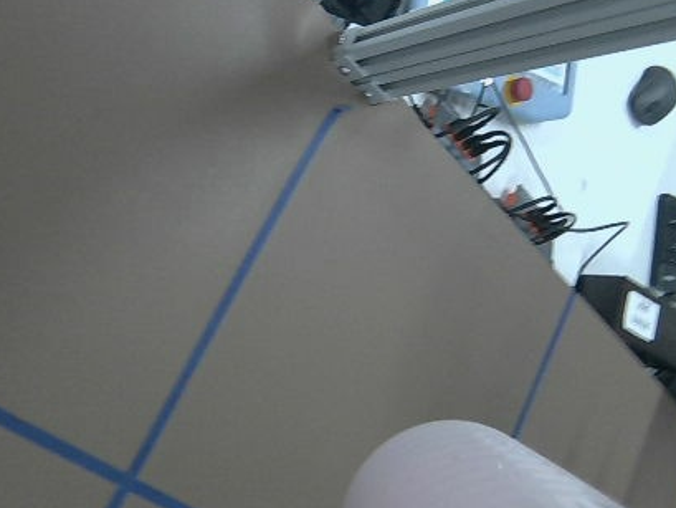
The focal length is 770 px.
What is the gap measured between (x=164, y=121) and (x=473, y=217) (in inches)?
13.81

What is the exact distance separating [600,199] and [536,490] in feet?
3.27

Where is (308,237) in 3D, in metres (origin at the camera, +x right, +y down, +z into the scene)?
(-0.025, -0.014, 0.649)

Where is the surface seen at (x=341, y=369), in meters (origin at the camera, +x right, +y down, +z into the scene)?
(0.003, 0.101, 0.675)

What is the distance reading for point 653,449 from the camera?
1026 millimetres

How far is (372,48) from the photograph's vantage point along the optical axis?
0.62 m

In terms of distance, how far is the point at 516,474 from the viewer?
0.19 meters

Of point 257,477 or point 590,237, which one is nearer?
point 257,477

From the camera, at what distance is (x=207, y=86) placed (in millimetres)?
584

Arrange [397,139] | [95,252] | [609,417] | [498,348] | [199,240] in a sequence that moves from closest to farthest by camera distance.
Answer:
[95,252], [199,240], [397,139], [498,348], [609,417]

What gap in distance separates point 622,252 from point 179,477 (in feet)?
2.66

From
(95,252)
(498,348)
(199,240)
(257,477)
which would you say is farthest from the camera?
(498,348)

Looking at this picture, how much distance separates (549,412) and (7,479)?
593 mm

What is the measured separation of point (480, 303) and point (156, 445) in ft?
1.22

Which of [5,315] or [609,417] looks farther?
[609,417]

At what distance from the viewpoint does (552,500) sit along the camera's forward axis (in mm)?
183

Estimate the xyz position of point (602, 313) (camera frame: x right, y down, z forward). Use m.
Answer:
(0.352, 0.079, 1.045)

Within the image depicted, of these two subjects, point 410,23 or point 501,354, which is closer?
point 410,23

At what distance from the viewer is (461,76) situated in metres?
0.60

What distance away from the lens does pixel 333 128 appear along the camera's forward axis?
0.66 m

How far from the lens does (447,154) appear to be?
75.6cm

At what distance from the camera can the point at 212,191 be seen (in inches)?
23.14

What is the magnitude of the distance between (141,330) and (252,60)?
229mm
